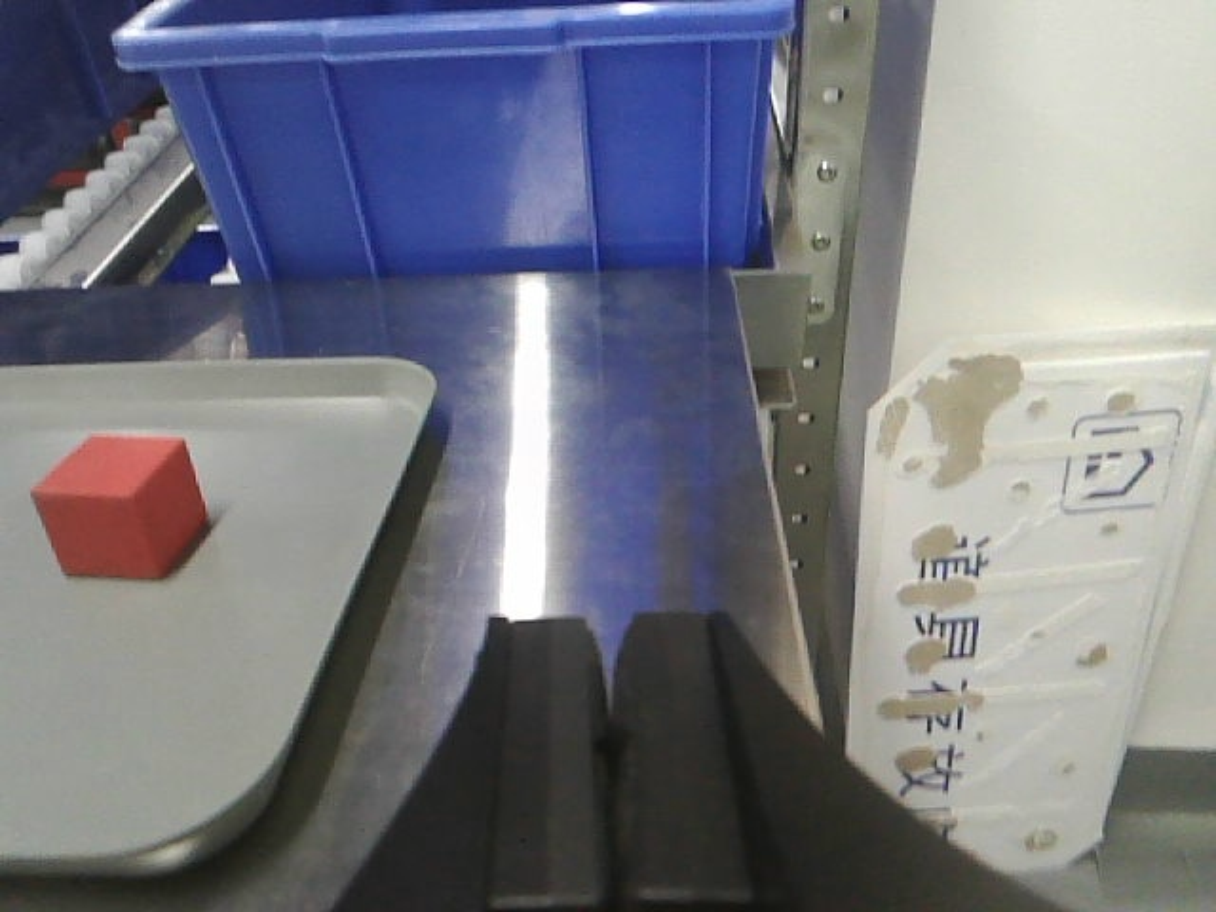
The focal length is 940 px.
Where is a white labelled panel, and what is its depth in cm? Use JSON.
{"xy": [1007, 591], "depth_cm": 92.1}
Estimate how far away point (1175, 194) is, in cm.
75.2
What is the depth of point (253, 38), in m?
0.48
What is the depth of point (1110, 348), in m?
0.81
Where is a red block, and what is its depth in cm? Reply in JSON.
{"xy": [120, 502], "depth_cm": 30.4}
